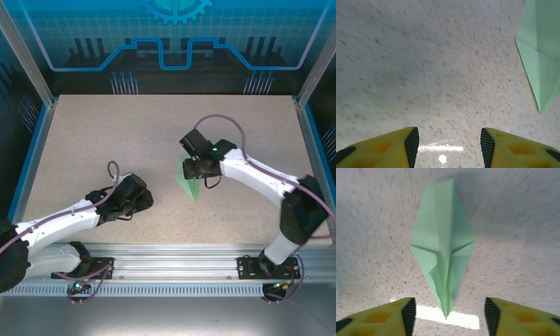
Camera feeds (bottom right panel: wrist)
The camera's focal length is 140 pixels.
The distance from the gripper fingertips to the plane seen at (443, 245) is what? roughly 12.8 cm
